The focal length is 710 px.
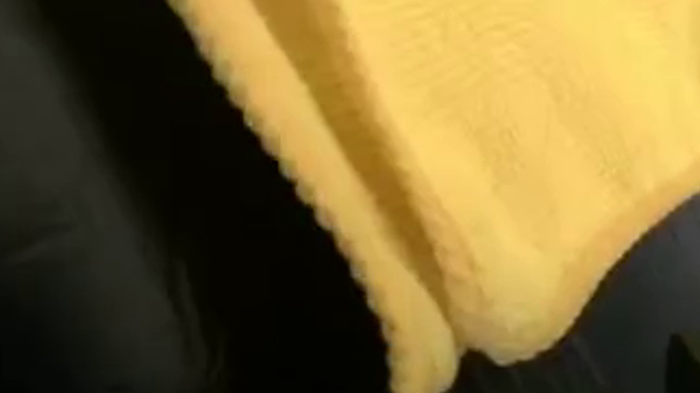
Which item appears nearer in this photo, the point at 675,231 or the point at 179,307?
the point at 179,307

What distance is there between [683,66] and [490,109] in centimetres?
5.4

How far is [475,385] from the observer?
11.1 cm

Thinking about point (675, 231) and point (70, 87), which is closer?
point (70, 87)

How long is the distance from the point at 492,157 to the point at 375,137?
0.069ft

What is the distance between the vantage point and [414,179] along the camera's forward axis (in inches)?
3.92

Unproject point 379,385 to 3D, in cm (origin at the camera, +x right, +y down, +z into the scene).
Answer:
(0.4, 2.3, 8.5)

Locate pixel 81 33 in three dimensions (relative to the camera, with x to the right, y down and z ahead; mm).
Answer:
(-30, -19, 91)

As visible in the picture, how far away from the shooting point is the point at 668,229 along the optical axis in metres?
0.136

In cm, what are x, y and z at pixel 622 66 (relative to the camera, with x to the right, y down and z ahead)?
(5.1, -2.4, 12.6)

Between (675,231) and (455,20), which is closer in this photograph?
(455,20)

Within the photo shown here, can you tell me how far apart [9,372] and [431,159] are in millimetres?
57

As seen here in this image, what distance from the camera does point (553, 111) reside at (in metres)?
0.117

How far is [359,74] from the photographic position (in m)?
0.099

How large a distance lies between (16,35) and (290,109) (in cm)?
3.0

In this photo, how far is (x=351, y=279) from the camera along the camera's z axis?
0.100m

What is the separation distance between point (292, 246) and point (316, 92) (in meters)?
0.021

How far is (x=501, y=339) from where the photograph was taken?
10.1 cm

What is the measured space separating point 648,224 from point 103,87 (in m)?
0.094

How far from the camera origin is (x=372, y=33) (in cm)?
10.1

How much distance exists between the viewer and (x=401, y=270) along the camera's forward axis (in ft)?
0.317
